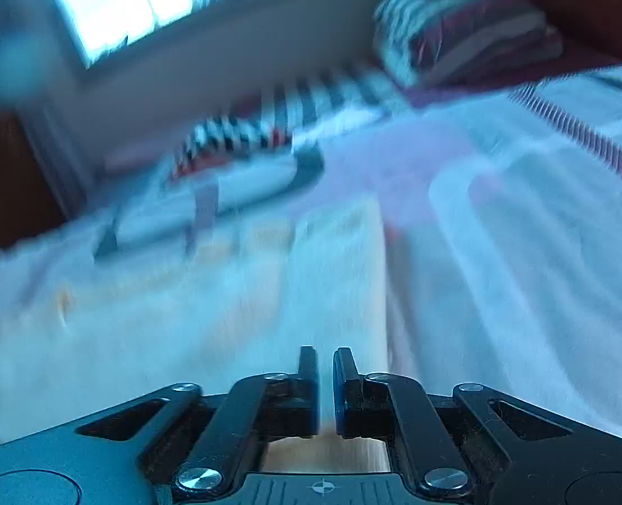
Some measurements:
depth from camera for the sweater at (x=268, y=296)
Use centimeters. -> Approximately 25 centimeters.
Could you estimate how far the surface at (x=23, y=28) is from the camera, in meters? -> 1.41 meters, roughly.
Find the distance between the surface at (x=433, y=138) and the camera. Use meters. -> Depth: 0.34 meters.
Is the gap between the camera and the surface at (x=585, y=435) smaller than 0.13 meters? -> yes
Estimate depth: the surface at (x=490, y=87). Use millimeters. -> Estimated at 1033 millimeters.
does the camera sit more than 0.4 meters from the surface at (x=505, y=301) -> no
